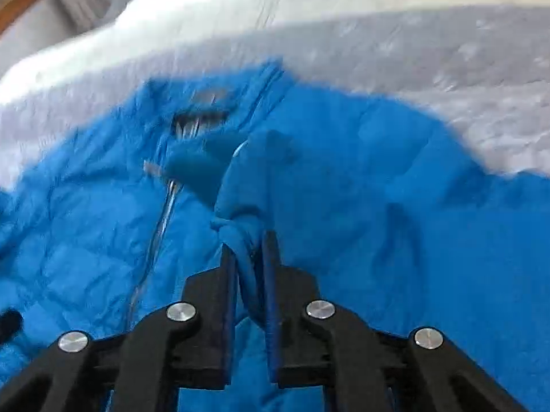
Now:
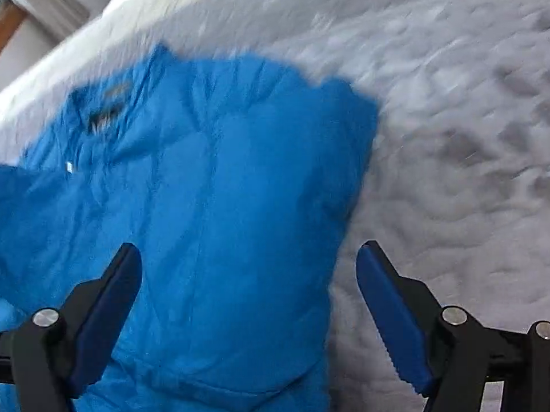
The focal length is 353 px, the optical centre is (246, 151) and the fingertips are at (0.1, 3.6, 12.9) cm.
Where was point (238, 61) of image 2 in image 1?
[383, 103]
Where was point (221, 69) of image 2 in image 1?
[364, 106]
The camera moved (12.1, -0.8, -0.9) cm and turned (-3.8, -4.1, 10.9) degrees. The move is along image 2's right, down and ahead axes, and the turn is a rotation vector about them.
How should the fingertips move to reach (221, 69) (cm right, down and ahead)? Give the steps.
Match in image 1: (364, 106)
Lens distortion: small
Corrected for the turn = (364, 106) rotated by (3.8, 4.1, -10.9) degrees = (381, 56)
Disparity in x = 381 - 221 = 160 px
Pixels from centre = 381 - 246 = 135 px
Depth = (focal length · move right - pixels from centre · move ahead) / disparity = (353 · 12.1 - 135 · (-0.9)) / 160 = (4271.3 - (-121.5)) / 160 = 4392.8 / 160 = 27.5 cm
Right of the camera = (x - centre x) · depth / focal length = (221 - 246) · 27.5 / 353 = -1.9 cm
Down from the camera = (y - centre y) · depth / focal length = (69 - 151) · 27.5 / 353 = -6.4 cm
From the fingertips = (right, down, depth) - fingertips = (-1.9, -6.4, 27.5) - (0.1, 3.6, 12.9) = (-2.0, -10.0, 14.6) cm
Between the fingers? no
